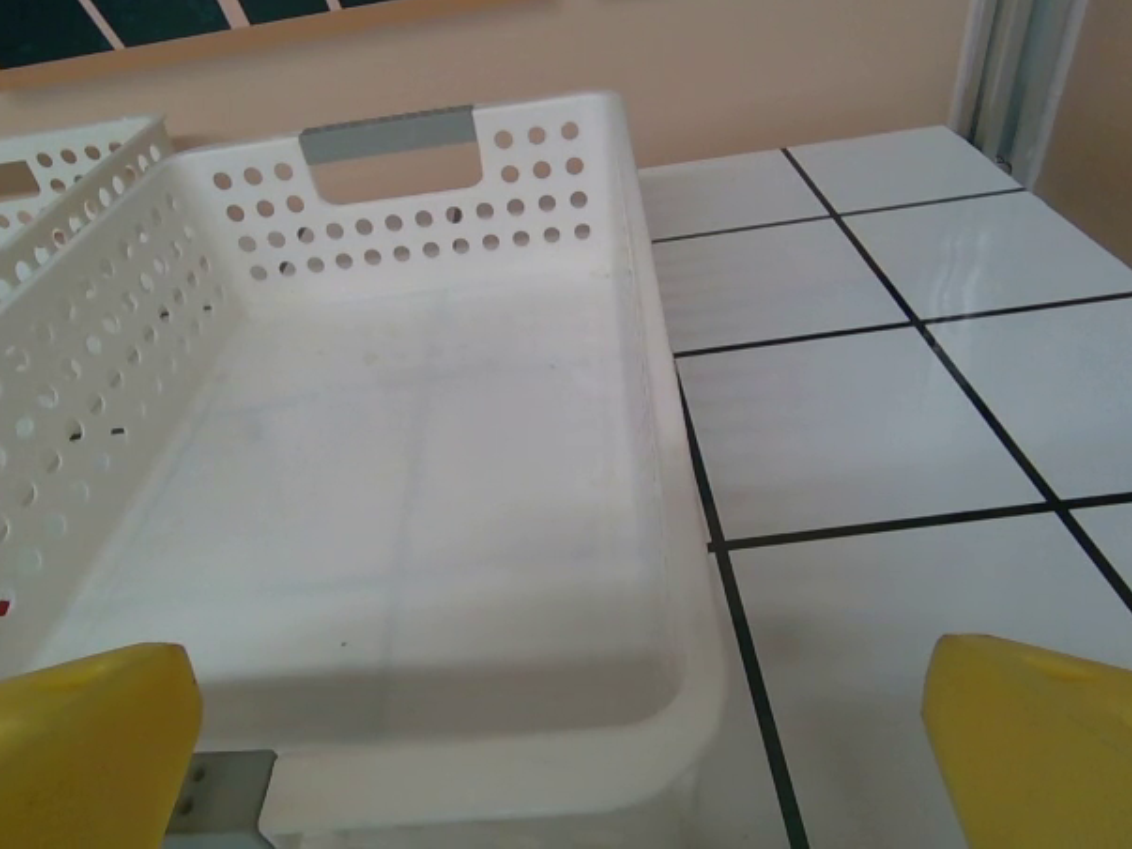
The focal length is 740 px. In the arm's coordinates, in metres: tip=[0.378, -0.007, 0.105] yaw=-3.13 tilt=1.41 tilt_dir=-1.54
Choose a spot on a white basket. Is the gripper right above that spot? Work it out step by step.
White basket: at (380, 474)
Where the gripper would land: (573, 734)
Gap right in the image ≈ -0.075 m
Gap up in the image ≈ 0.147 m
Image right, in the arm's axes = (cos(yaw), sin(yaw)) = (cos(-3.13), sin(-3.13)) = (-1.000, -0.012)
Image up, in the arm's axes = (-sin(yaw), cos(yaw)) = (0.012, -1.000)
Move = gap right * image right + gap up * image up = -0.075 * (-1.000, -0.012) + 0.147 * (0.012, -1.000) = (0.077, -0.146) m
Target = tip + move = (0.378, -0.007) + (0.077, -0.146) = (0.455, -0.153) m
Length of the move = sqrt(0.077^2 + (-0.146)^2) = 0.165 m
Lined up (within 0.02 m)? 0.165 >= 0.02, so no
